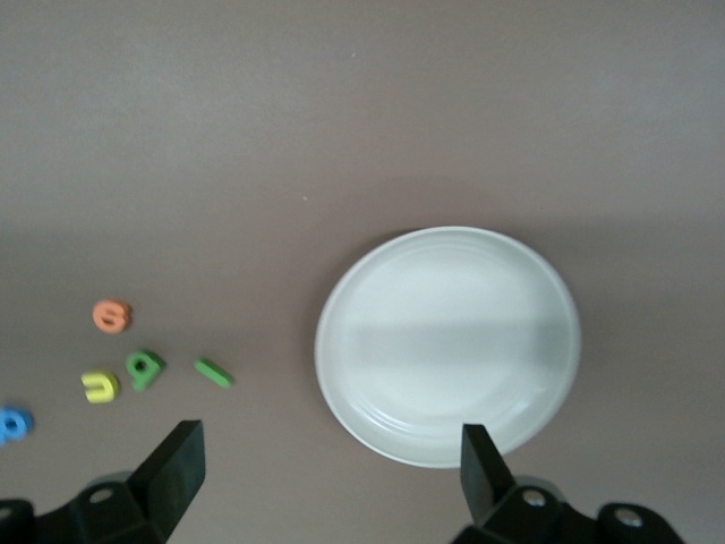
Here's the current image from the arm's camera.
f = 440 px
how far away is the spot at (162,246) from the camera in this shot
Reply in plain English.

Depth: 13.4 inches.

What's the length of the vector from the spot at (162,246) to the spot at (523,387)? Reply in plain English.

Just about 12.2 inches.

How far away from the viewer does the spot at (283,319) sit? Reply in plain English.

About 13.9 inches.

